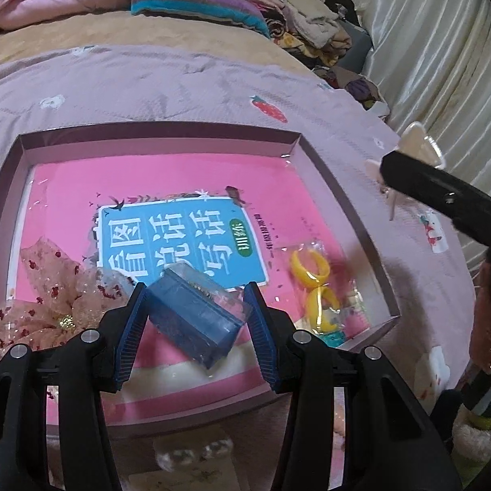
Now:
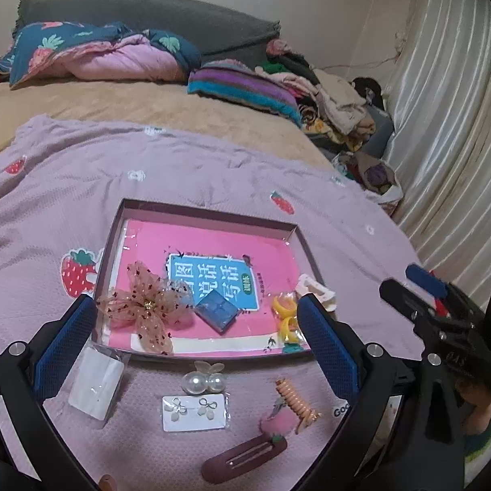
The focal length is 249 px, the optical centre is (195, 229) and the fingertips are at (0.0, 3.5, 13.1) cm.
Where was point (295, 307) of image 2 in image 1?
[326, 267]
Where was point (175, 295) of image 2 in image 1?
[103, 301]
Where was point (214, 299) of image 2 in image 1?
[186, 284]
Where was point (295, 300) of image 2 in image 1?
[324, 254]
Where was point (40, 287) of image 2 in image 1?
out of view
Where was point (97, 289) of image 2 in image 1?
out of view
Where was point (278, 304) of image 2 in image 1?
[300, 265]
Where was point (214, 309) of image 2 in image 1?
[188, 304]
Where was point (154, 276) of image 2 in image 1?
[69, 263]
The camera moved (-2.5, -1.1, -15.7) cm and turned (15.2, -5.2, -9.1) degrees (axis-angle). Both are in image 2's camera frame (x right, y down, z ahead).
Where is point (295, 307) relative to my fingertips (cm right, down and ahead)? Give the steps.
Match in image 1: (326, 267)
Lens distortion: noticeable, but triangulation still works here
Corrected for the turn = (326, 267) rotated by (-15.2, 5.2, 9.1) degrees = (356, 370)
Disparity in y = 370 - 307 = 63 px
Pixels from centre = 370 - 229 = 141 px
Depth = (focal length * move down - pixels from centre * move ahead) / disparity = (249 * (-1.1) - 141 * (-15.7)) / 63 = (-273.9 - (-2213.7)) / 63 = 1939.8 / 63 = 30.8 cm
Right of the camera ≈ 13.6 cm
Down from the camera ≈ 10.6 cm
From the fingertips = (right, down, depth) - fingertips = (13.6, 10.6, 30.8) - (0.0, 3.5, 13.1) = (13.6, 7.1, 17.7) cm
Is that point where the fingertips would close? no
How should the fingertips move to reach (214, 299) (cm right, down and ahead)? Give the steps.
Match in image 1: (186, 284)
Lens distortion: small
Corrected for the turn = (186, 284) rotated by (-15.2, 5.2, 9.1) degrees = (194, 359)
Disparity in y = 359 - 299 = 60 px
Pixels from centre = 359 - 229 = 130 px
Depth = (focal length * move down - pixels from centre * move ahead) / disparity = (249 * (-1.1) - 130 * (-15.7)) / 60 = (-273.9 - (-2041)) / 60 = 1767.1 / 60 = 29.5 cm
Right of the camera ≈ 2.4 cm
Down from the camera ≈ 8.5 cm
From the fingertips = (right, down, depth) - fingertips = (2.4, 8.5, 29.5) - (0.0, 3.5, 13.1) = (2.4, 5.0, 16.4) cm
Is that point where the fingertips would close? no
